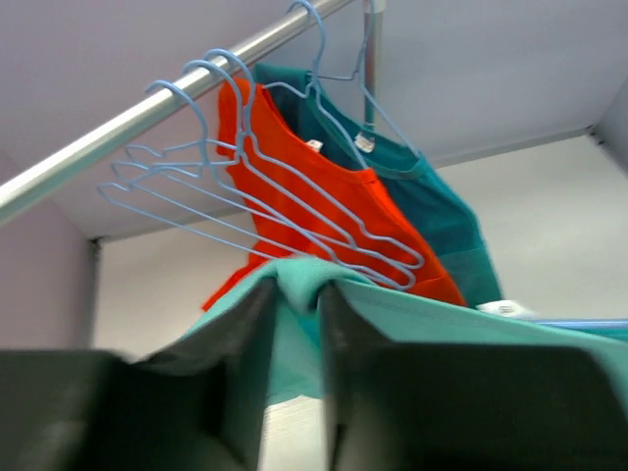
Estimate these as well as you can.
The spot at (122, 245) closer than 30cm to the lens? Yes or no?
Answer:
No
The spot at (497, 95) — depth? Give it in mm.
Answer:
759mm
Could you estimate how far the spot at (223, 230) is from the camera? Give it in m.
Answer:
0.803m
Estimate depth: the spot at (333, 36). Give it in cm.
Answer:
58.8cm
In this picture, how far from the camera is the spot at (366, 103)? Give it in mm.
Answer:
509mm
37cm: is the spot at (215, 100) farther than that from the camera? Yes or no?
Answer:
Yes
